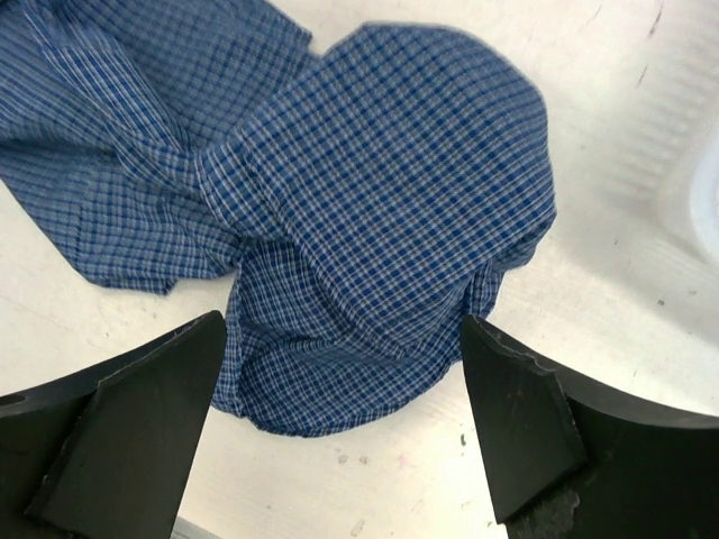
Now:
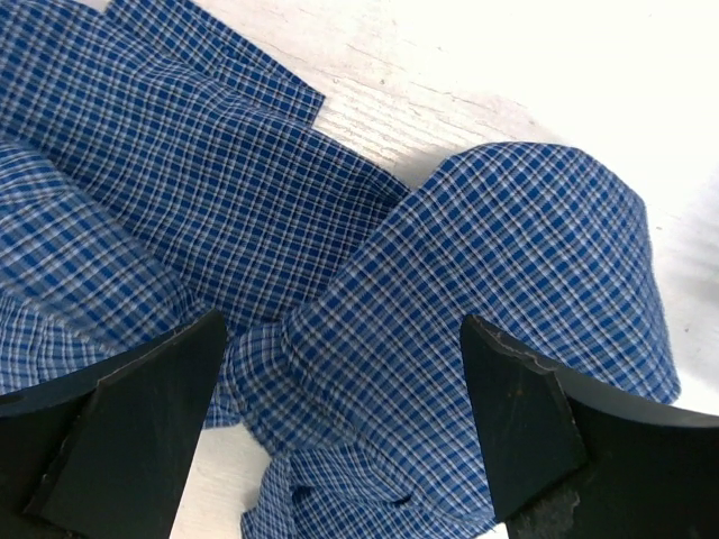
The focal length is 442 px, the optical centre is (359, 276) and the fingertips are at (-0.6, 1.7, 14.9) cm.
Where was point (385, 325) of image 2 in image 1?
[316, 163]
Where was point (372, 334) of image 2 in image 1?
[303, 167]
